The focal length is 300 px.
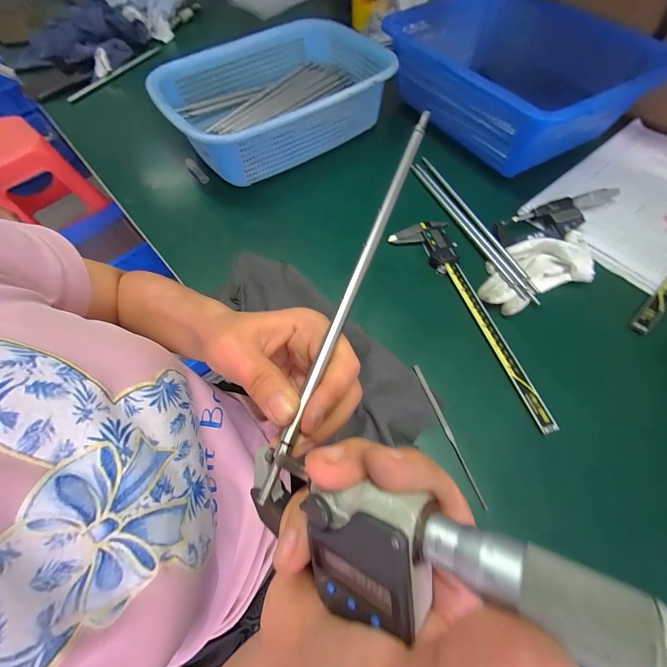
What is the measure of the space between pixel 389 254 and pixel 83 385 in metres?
0.342

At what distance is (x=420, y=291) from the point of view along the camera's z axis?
372 mm

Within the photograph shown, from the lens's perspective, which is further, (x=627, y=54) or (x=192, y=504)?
(x=627, y=54)

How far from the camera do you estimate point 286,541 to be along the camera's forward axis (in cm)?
11.6

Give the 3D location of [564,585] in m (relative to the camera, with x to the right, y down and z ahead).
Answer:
(0.055, 0.060, 0.072)

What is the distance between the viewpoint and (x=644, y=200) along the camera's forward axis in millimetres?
407

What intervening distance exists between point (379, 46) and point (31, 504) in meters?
0.639

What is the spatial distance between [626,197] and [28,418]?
646 mm

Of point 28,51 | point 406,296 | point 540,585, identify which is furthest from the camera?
point 28,51

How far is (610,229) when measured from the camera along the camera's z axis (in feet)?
1.277

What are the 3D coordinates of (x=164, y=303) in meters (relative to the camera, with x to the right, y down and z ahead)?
(-0.139, -0.024, 0.249)

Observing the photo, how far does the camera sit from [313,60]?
52.5cm

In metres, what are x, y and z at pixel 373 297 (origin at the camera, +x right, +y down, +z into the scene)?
(0.048, -0.043, 0.365)

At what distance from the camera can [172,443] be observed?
0.686ft

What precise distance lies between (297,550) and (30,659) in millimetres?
114

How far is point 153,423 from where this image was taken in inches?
8.02

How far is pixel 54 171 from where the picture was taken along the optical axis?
0.945m

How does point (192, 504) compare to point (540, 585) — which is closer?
point (540, 585)

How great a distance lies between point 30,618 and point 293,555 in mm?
113

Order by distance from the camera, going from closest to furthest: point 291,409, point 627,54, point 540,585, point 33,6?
point 540,585
point 291,409
point 627,54
point 33,6

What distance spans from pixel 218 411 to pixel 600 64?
72.4 cm

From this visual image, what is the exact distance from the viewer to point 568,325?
1.127ft

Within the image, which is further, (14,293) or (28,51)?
(28,51)
